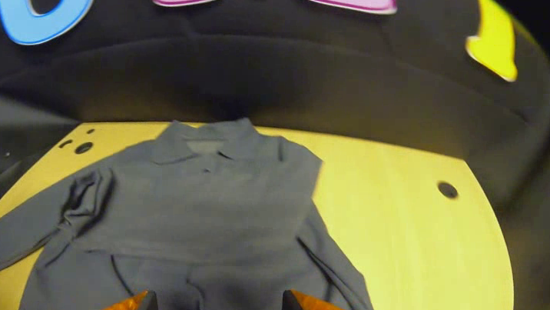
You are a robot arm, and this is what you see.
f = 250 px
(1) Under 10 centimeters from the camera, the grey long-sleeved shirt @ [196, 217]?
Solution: Nope
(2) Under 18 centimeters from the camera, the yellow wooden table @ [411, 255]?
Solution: Nope
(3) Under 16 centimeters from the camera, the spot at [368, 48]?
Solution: Nope
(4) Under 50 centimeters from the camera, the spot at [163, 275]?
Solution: Yep
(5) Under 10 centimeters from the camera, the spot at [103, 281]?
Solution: Nope
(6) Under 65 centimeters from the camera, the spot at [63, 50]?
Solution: Yep
